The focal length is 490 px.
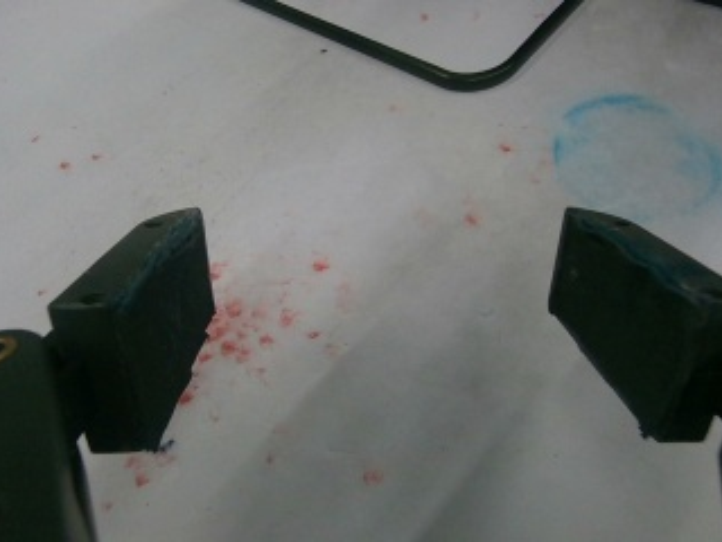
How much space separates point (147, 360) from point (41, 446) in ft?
0.081

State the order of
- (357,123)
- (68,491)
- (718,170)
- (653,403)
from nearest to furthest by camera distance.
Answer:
(68,491) → (653,403) → (718,170) → (357,123)

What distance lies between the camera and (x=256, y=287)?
0.139 metres

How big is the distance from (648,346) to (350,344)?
6.9cm

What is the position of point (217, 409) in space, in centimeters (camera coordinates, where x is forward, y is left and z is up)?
(12.3, 3.6, -3.5)

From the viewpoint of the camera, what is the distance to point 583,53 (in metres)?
0.168

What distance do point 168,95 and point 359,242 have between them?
0.105 m

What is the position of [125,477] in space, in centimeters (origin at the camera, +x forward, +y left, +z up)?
(11.7, 5.7, -5.0)

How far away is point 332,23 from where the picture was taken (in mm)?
190

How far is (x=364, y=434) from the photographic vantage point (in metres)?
0.115

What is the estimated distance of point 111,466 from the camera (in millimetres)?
119

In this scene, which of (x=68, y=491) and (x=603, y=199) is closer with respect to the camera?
(x=68, y=491)

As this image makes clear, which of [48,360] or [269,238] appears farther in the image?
[269,238]

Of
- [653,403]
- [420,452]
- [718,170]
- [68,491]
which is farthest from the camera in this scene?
[718,170]

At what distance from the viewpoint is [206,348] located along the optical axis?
0.431ft

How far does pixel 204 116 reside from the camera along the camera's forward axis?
178 mm

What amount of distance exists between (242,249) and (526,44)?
0.120 metres

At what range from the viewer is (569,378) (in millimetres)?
116

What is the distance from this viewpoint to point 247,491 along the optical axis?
112 mm

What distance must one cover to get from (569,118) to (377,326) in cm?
9.2

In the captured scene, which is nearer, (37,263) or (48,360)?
(48,360)

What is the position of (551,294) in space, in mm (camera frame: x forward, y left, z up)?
(111, -43, -5)

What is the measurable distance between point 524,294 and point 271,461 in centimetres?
7.5
